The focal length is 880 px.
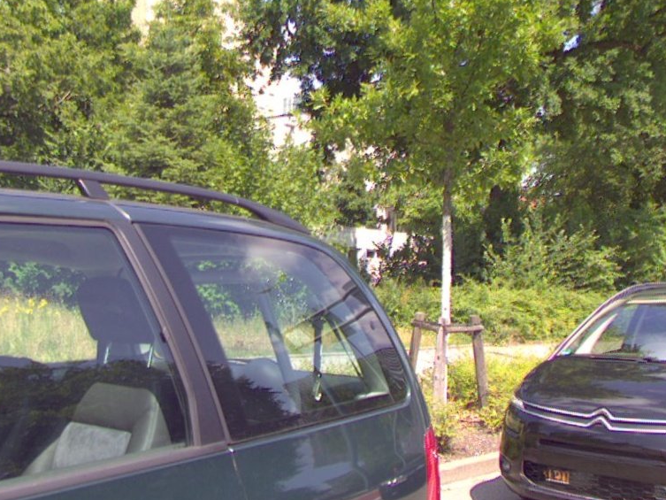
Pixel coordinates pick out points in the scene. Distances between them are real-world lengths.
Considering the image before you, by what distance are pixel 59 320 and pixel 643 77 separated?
25807 mm

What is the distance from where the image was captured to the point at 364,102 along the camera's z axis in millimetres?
8877

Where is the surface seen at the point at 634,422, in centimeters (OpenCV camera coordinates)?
(175, 100, 571)

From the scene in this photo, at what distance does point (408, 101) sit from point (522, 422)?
355cm

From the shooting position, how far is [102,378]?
347 cm

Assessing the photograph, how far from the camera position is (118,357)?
368 centimetres

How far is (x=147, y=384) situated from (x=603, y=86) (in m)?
23.1

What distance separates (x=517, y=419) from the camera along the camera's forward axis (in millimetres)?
6517

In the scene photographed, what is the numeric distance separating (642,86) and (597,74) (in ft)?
6.65

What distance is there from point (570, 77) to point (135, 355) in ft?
76.0

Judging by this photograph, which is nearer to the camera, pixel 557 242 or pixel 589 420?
pixel 589 420

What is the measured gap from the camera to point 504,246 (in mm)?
27179

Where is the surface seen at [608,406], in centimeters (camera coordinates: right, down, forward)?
(166, 95, 593)

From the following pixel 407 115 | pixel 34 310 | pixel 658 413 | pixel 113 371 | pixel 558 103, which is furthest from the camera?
pixel 558 103

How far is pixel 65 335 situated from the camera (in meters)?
2.01

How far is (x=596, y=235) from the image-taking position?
84.3 feet

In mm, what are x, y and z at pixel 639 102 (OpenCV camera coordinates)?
(7616, -3626, 25087)

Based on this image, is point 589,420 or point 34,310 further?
point 589,420

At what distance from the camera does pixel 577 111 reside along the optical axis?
1161 inches

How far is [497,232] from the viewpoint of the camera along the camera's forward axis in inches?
1102

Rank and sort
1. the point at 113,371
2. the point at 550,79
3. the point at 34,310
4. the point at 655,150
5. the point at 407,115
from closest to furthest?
1. the point at 34,310
2. the point at 113,371
3. the point at 407,115
4. the point at 550,79
5. the point at 655,150

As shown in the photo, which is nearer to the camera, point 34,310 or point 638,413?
point 34,310

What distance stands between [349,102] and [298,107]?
682mm
